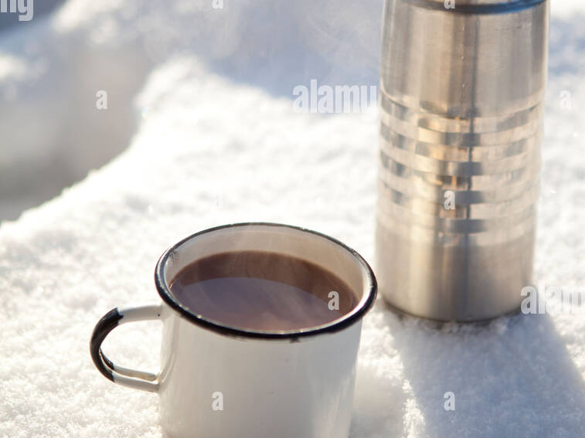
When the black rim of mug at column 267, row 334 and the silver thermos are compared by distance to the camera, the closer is the black rim of mug.
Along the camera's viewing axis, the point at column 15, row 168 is 34.4 inches out.
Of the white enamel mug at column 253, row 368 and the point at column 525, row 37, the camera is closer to the white enamel mug at column 253, row 368.
